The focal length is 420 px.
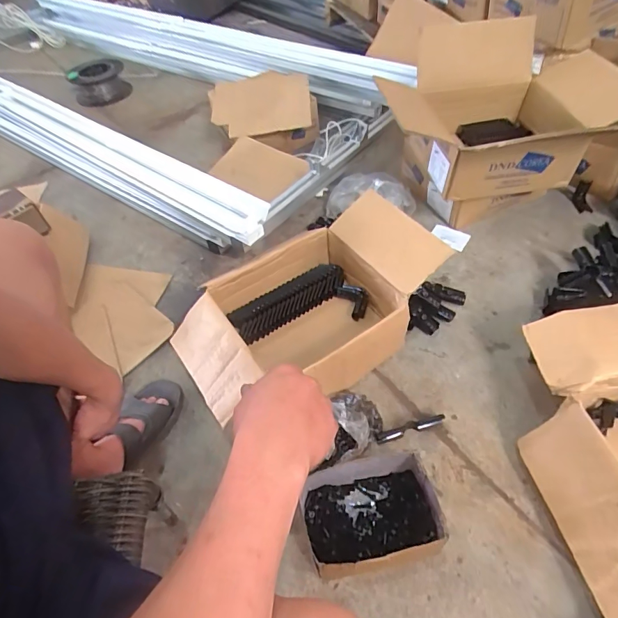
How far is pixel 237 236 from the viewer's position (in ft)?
3.12

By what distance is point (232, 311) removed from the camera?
960mm

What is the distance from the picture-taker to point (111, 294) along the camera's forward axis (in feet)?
3.62

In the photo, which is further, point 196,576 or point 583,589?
point 583,589

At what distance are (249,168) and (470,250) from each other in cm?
81.7

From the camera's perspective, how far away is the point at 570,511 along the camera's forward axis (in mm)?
629

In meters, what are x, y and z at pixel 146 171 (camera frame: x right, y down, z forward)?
(-0.460, -0.389, 1.189)

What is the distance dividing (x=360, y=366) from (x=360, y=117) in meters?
1.03

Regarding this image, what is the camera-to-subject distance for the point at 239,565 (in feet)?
0.86

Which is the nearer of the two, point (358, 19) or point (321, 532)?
point (321, 532)

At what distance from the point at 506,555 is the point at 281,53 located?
1.87 m

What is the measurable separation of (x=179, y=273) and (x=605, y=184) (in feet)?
3.95

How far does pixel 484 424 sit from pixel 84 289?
1.06 meters

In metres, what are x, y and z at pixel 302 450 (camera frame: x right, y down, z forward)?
(-0.005, 0.110, 0.326)

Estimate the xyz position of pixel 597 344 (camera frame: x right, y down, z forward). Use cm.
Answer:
(48.7, 6.1, 70.8)

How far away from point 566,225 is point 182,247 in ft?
3.53

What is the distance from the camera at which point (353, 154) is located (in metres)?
1.18

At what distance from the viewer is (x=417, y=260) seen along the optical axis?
821 mm

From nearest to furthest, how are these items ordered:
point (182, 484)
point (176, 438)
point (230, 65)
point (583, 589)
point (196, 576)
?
1. point (196, 576)
2. point (583, 589)
3. point (182, 484)
4. point (176, 438)
5. point (230, 65)

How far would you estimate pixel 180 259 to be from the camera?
1201 millimetres

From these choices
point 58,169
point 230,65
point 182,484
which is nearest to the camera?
point 182,484

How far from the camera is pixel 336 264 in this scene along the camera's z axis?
1032 mm

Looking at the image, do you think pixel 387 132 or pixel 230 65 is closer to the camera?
pixel 387 132
